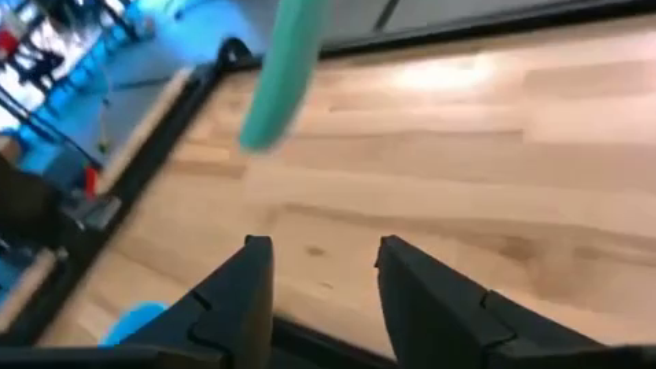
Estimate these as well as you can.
(1) Please tell me the depth of pixel (438, 7) as seen from the camera. Give it in inches. Tell me briefly.
Solution: Somewhere near 82.7 inches.
(2) Please tell me the depth of pixel (623, 339) as seen from the camera. Give it in inches. Tell me briefly.
Solution: Pixel (623, 339) sits about 10.5 inches away.
(3) camera to pixel (324, 314) distance pls
Give it in inches. Tell me briefly.
Solution: Close to 14.8 inches.
(4) How far is pixel (581, 155) from where the picture was taken? Give it in inches. Tell me briefly.
Solution: Depth: 13.7 inches.
(5) Of pixel (508, 232) and pixel (271, 203), is the latter farther from the camera?
Solution: yep
(6) is pixel (22, 59) further away than 200 inches from cam
Solution: nope
